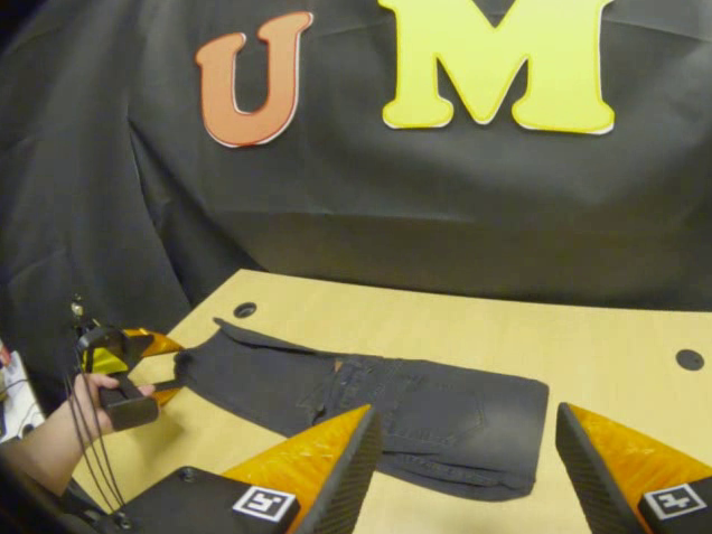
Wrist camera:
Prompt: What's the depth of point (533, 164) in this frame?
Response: approx. 47.6 centimeters

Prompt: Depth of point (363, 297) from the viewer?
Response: approx. 72.3 centimeters

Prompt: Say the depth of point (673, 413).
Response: approx. 30.2 centimeters

